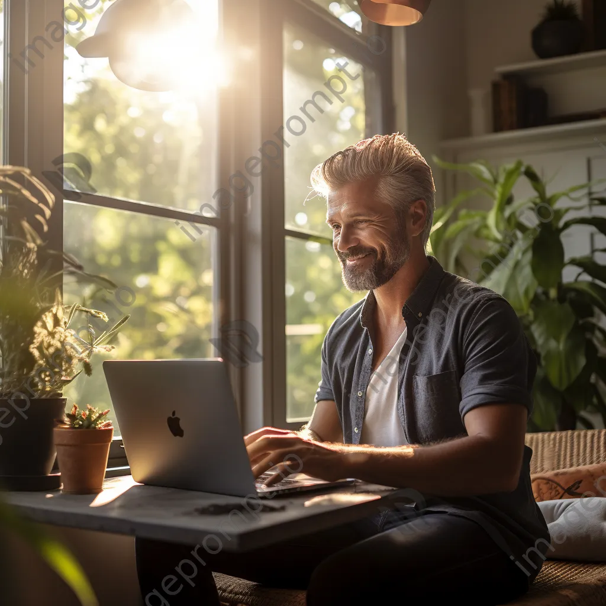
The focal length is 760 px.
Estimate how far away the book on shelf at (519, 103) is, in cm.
365.6
